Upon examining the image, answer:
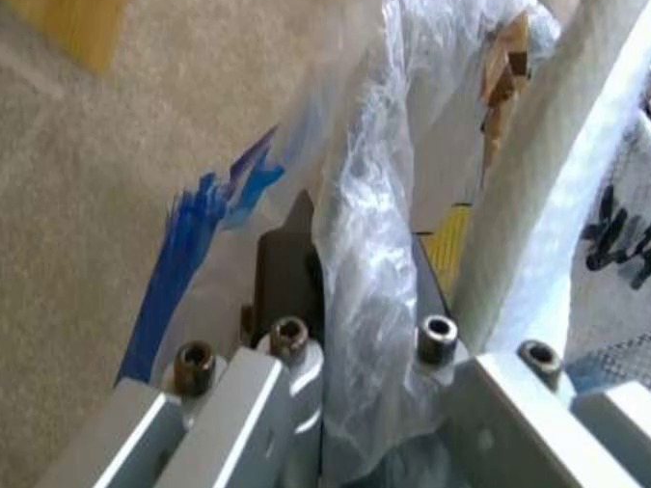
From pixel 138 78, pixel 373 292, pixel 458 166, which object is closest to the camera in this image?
pixel 373 292

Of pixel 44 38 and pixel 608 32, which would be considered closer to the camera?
pixel 608 32

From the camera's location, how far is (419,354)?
94 millimetres

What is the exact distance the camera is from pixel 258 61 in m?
0.814

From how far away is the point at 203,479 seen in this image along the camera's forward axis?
0.210 ft

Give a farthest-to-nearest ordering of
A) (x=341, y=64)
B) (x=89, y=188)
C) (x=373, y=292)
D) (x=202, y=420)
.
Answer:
(x=89, y=188) → (x=341, y=64) → (x=373, y=292) → (x=202, y=420)

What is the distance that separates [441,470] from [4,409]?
0.460 metres

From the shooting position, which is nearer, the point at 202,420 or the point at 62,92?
the point at 202,420

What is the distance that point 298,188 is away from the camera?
0.406ft

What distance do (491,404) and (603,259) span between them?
19.8 cm

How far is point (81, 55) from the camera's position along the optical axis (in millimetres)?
578

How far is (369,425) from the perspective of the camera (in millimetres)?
94

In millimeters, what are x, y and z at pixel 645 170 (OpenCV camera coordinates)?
(144, -25, 222)

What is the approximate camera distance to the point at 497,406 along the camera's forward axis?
0.258 ft

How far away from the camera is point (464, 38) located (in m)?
0.152

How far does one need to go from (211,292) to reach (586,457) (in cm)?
8.3

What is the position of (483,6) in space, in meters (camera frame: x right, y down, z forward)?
(0.053, -0.060, 0.159)

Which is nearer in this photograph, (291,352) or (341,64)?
(291,352)

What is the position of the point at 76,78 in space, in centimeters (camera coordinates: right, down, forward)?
(-32.2, -16.1, 57.7)

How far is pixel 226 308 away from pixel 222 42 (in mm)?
727

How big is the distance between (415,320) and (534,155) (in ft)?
0.110

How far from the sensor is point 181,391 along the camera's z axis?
89 mm
